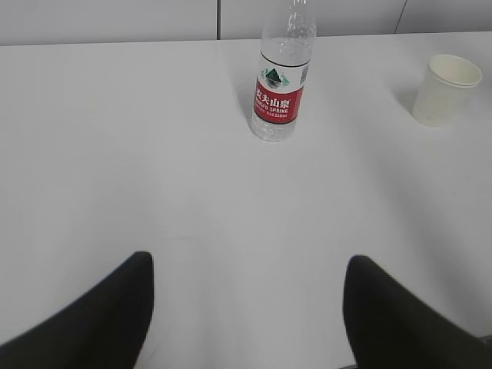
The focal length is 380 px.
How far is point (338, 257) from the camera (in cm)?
40.6
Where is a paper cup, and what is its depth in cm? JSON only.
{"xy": [451, 77], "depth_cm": 55.6}
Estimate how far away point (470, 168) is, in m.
0.52
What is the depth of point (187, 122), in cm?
54.1
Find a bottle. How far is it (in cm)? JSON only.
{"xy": [289, 30], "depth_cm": 42.1}
